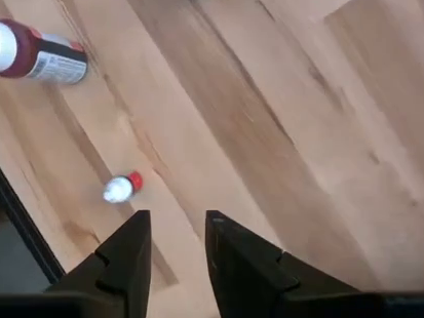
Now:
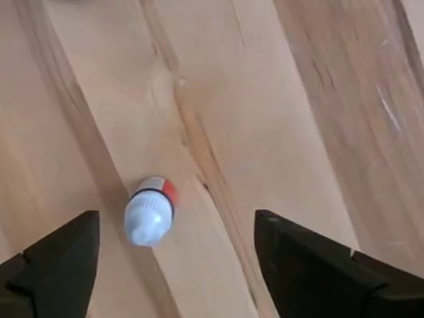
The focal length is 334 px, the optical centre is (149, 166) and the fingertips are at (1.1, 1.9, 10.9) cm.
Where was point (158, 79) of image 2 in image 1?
[121, 119]
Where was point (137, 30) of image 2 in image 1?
[106, 95]
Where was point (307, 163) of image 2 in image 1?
[209, 151]
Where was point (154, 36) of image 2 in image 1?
[115, 97]
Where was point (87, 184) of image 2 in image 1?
[95, 180]
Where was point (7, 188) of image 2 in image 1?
[55, 189]
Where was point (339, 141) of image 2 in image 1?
[223, 135]
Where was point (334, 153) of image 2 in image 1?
[222, 143]
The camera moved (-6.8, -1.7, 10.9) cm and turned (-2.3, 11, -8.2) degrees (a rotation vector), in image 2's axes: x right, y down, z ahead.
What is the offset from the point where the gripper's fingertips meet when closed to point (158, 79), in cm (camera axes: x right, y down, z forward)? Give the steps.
Same point in image 1: (121, 119)
Lens distortion: small
Corrected for the turn = (121, 119) rotated by (2.3, -11, 8.2) degrees = (63, 95)
Disparity in x = 63 − 158 = -95 px
Pixels from centre = 63 − 149 = -86 px
Depth = (focal length × move right − pixels from centre × move ahead) / disparity = (334 × (-6.8) − (-86) × 10.9) / (-95) = (-2271.2 − (-937.4)) / (-95) = -1333.8 / (-95) = 14.0 cm
Right of the camera = (x − centre x) × depth / focal length = (158 − 149) × 14.0 / 334 = 0.4 cm
Down from the camera = (y − centre y) × depth / focal length = (79 − 166) × 14.0 / 334 = -3.6 cm
From the fingertips = (right, down, depth) − fingertips = (0.4, -3.6, 14.0) − (1.1, 1.9, 10.9) = (-0.7, -5.5, 3.1) cm
Between the fingers? no
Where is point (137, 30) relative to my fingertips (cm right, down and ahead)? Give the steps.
Same point in image 1: (106, 95)
Lens distortion: small
Corrected for the turn = (106, 95) rotated by (2.3, -11, 8.2) degrees = (50, 67)
Disparity in x = 50 − 137 = -87 px
Pixels from centre = 50 − 149 = -99 px
Depth = (focal length × move right − pixels from centre × move ahead) / disparity = (334 × (-6.8) − (-99) × 10.9) / (-87) = (-2271.2 − (-1079.1)) / (-87) = -1192.1 / (-87) = 13.7 cm
Right of the camera = (x − centre x) × depth / focal length = (137 − 149) × 13.7 / 334 = -0.5 cm
Down from the camera = (y − centre y) × depth / focal length = (30 − 166) × 13.7 / 334 = -5.6 cm
From the fingertips = (right, down, depth) − fingertips = (-0.5, -5.6, 13.7) − (1.1, 1.9, 10.9) = (-1.6, -7.5, 2.8) cm
Between the fingers? no
